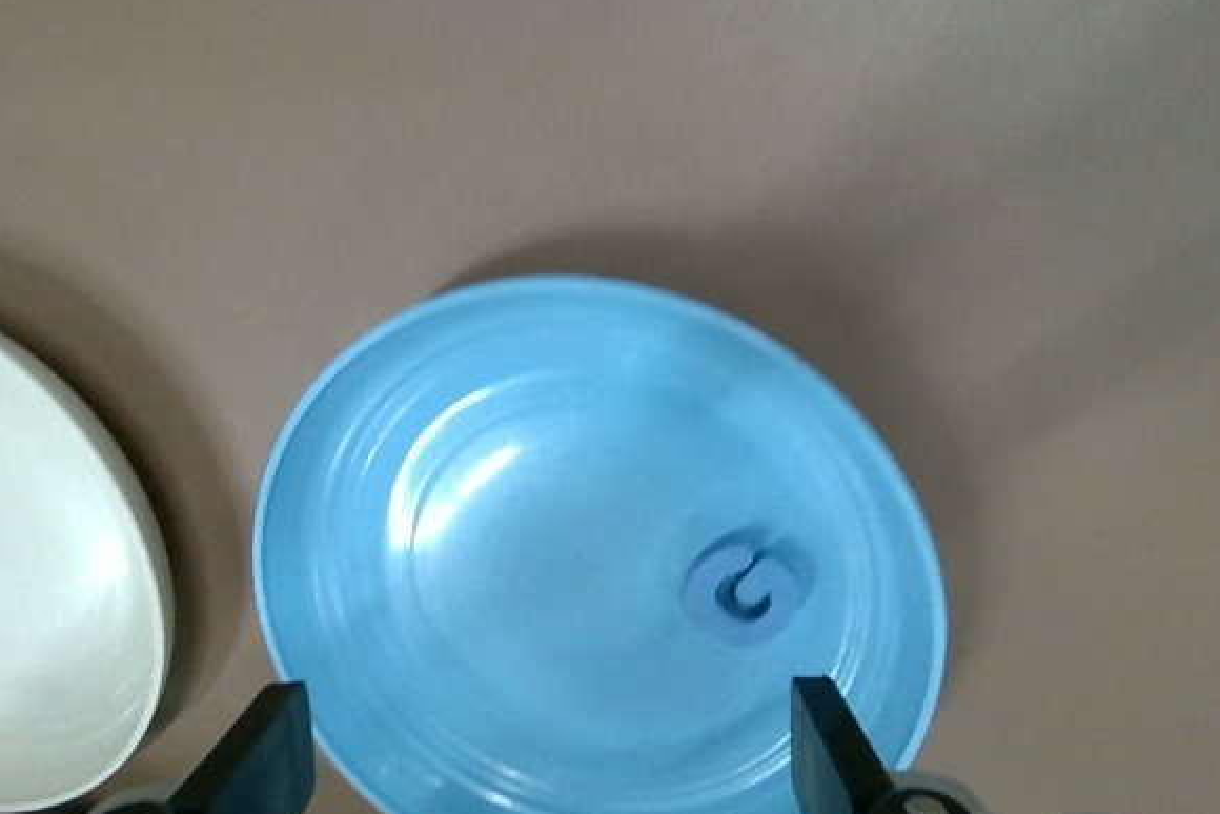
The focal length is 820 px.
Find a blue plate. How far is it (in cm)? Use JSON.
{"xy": [522, 520], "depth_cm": 25.0}
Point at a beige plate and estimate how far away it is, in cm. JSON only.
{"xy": [13, 583], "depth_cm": 29.8}
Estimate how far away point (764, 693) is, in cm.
25.1
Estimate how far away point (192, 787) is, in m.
0.115
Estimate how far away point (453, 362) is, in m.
0.231
